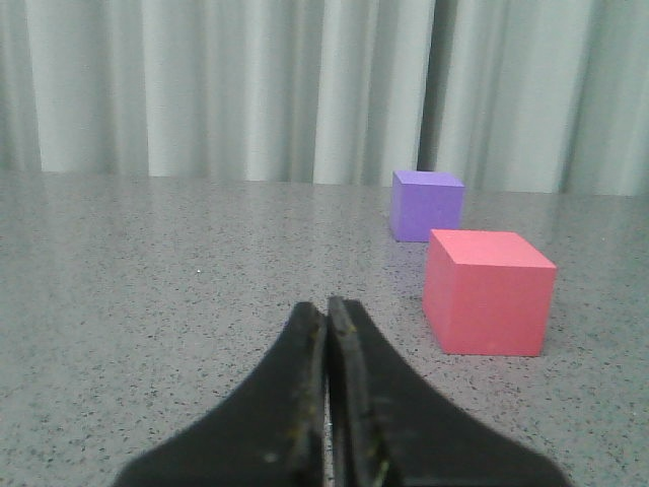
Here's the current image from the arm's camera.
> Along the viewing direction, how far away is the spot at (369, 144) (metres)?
~0.693 m.
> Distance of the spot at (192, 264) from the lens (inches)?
~16.3 in.
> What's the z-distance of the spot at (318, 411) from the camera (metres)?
~0.072 m.
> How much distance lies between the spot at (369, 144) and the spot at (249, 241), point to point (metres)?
~0.290 m.
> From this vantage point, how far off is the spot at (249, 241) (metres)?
~0.469 m.
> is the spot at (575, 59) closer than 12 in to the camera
No.
